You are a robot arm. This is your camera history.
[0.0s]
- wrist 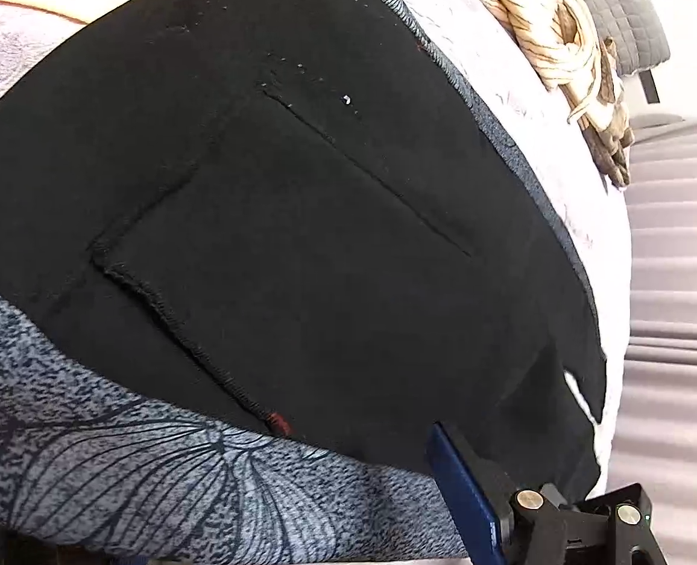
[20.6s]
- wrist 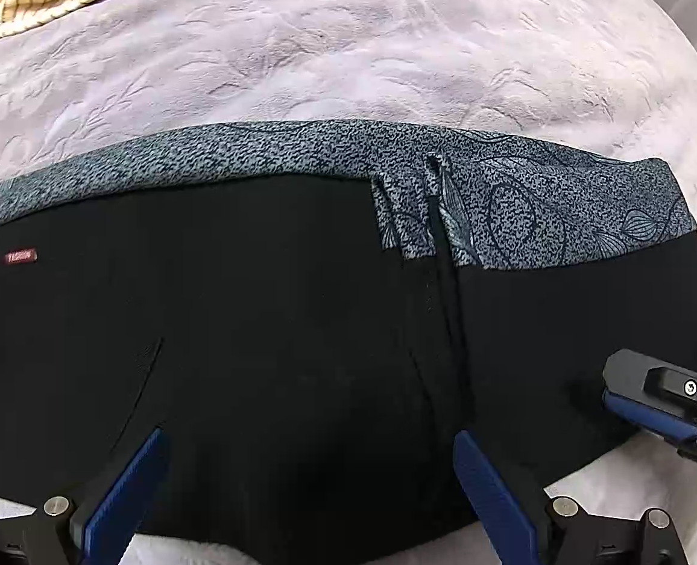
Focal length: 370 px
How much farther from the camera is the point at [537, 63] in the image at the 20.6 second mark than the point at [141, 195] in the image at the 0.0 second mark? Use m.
0.131 m.

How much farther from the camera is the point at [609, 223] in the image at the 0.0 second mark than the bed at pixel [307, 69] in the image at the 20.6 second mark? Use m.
0.448 m.

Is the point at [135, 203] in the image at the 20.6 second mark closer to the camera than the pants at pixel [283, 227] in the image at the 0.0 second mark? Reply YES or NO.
NO.

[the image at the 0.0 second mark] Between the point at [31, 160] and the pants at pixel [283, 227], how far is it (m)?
0.091 m.

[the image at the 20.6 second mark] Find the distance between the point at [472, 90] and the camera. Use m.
0.217 m.

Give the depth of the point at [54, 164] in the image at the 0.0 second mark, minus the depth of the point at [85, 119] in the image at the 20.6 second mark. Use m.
-0.117 m.

